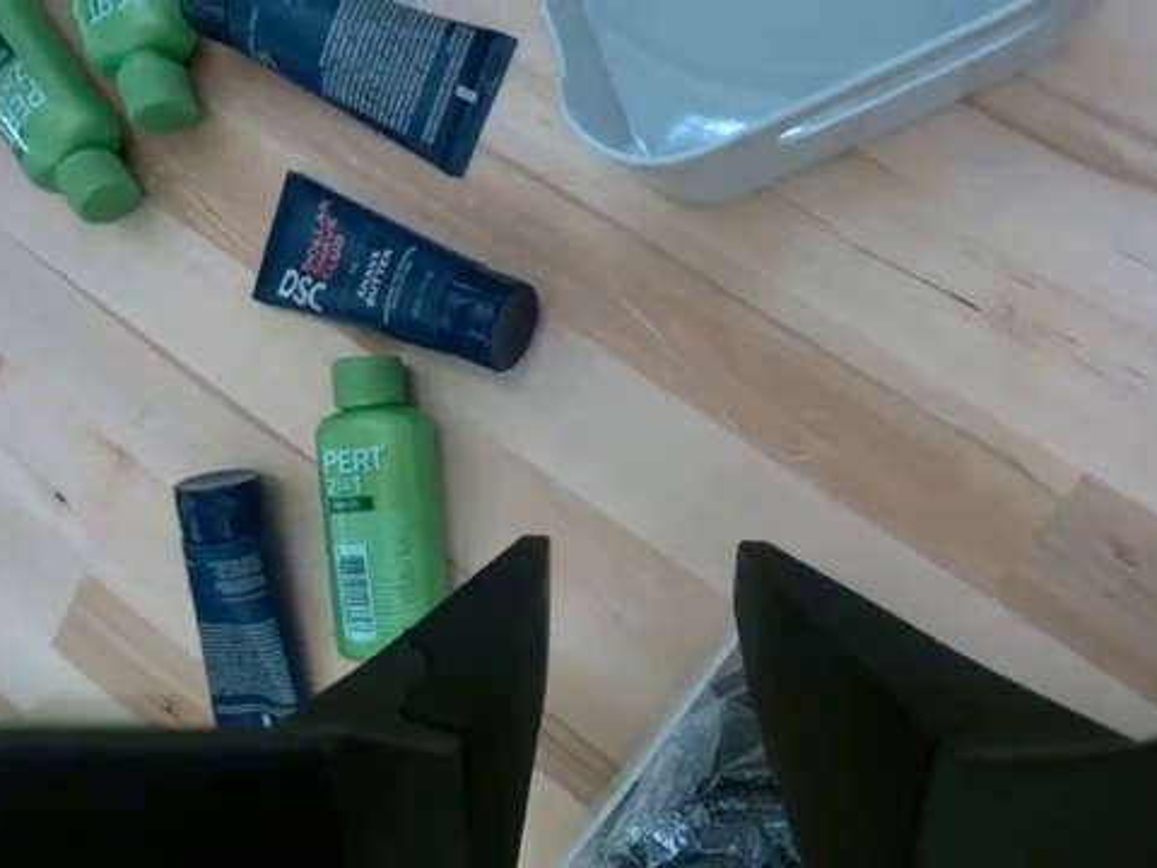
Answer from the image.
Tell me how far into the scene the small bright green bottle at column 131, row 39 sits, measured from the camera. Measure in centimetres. Approximately 25.8 cm.
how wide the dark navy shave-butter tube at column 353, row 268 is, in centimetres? It's about 3.3 cm across.
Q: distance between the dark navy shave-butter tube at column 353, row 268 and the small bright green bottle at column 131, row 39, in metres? ~0.109 m
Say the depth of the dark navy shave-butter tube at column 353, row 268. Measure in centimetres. It's roughly 25.1 cm from the lens.
